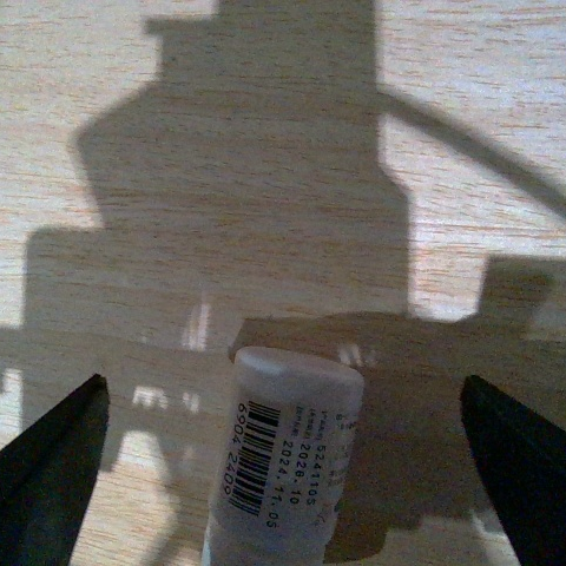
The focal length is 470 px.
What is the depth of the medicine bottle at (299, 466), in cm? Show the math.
True span ≈ 2.5 cm
Opposite edges: (225, 454), (346, 475)
Span in pixels = √((346 - 225)² + (475 - 454)²) = 123 px
Depth = focal length × true span / span in pixels = 470 × 2.5 / 123 = 9.6 cm
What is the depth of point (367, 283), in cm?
11.9
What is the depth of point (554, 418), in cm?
11.1
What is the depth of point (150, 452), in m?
0.128
